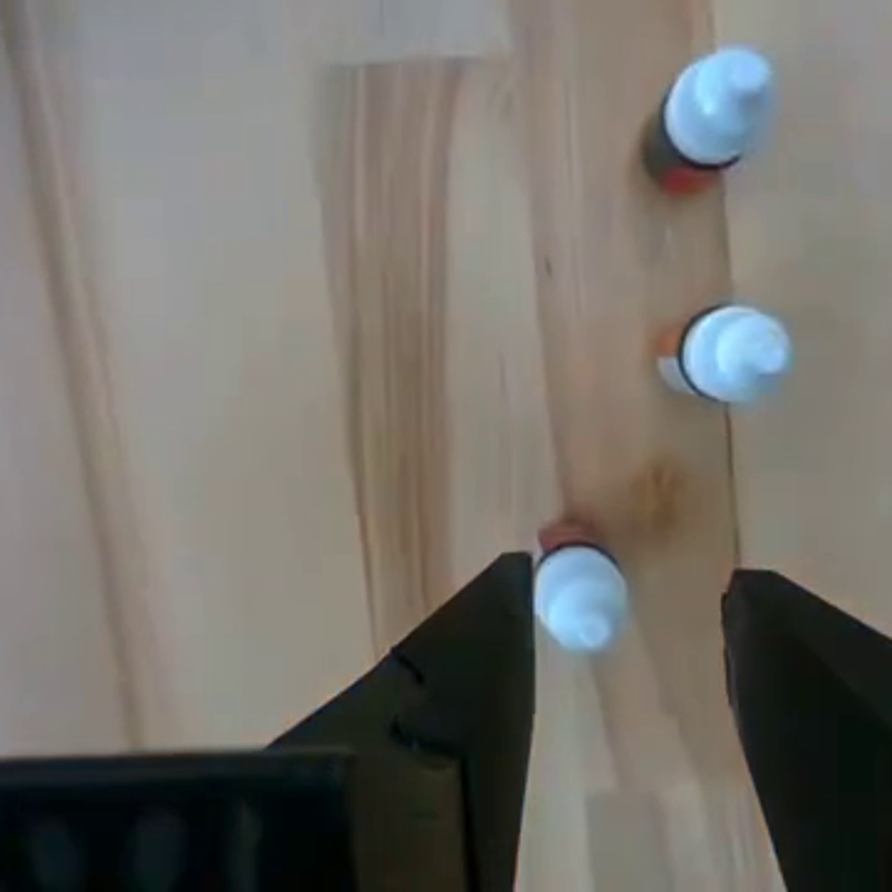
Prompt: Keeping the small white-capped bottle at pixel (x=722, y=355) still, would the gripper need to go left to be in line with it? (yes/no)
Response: no

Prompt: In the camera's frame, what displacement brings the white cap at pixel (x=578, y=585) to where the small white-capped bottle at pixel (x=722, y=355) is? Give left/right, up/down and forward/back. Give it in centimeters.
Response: right 2.5 centimeters, up 4.0 centimeters and back 0.2 centimeters

